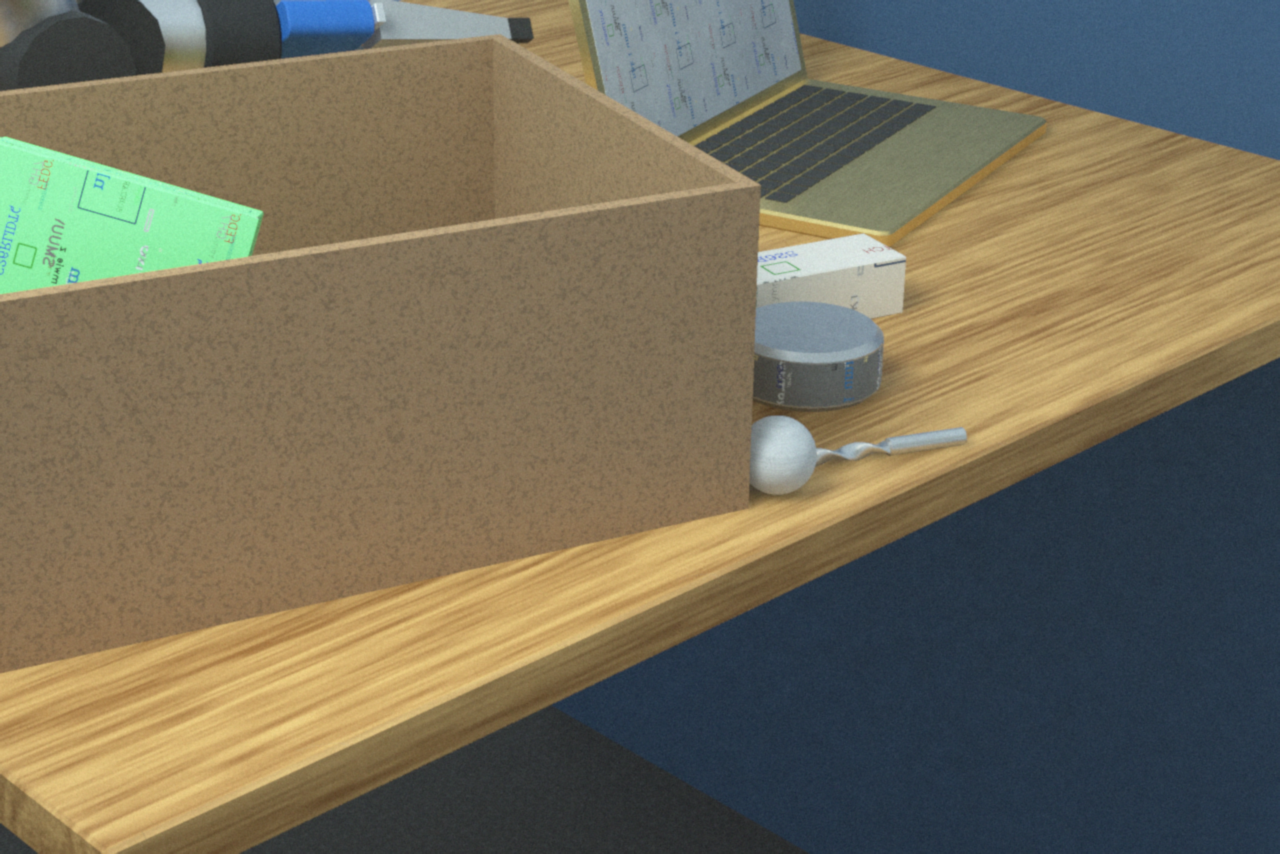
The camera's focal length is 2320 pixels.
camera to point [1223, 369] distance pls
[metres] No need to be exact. The camera is separated from point [1223, 369] by 1.4 m.
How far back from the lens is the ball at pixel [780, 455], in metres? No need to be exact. The camera is separated from the ball at pixel [780, 455] by 1.2 m.
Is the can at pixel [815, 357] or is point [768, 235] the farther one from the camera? Between point [768, 235] and the can at pixel [815, 357], the one that lies farther from the camera is point [768, 235].
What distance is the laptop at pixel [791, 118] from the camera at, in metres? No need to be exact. The laptop at pixel [791, 118] lies at roughly 1.7 m from the camera.
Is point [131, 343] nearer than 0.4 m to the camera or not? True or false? false
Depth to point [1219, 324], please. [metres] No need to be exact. The depth of point [1219, 324] is 1.4 m.
